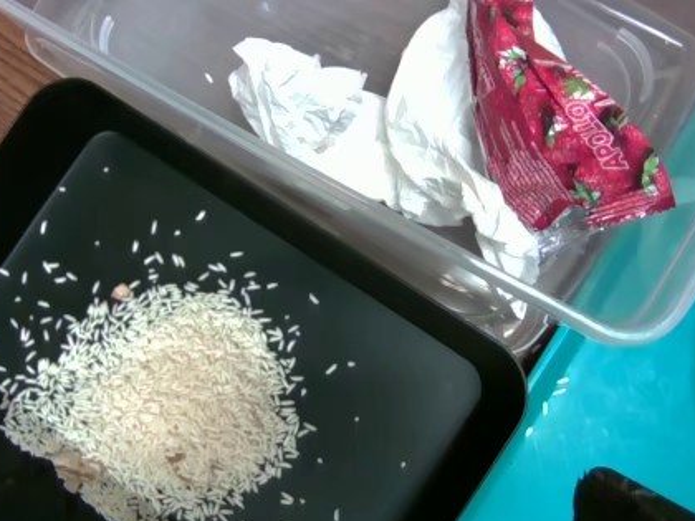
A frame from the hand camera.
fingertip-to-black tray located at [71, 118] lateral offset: 129mm to the left
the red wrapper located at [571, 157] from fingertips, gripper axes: 98mm to the right, 29mm up, 141mm forward
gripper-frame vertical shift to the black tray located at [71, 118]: 34mm up
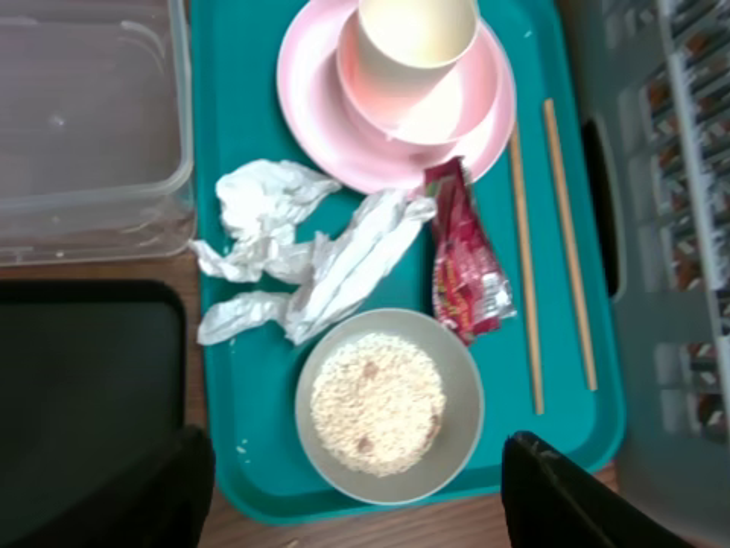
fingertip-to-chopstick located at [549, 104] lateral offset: 159mm to the right
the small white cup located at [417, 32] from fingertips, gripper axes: 35mm to the right, 73mm up, 266mm forward
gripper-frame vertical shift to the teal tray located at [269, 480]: 197mm down
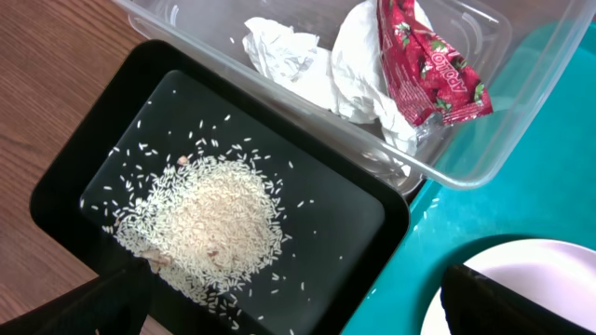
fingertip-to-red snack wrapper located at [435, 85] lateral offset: 95mm to the right
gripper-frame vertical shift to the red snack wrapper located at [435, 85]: 32mm up
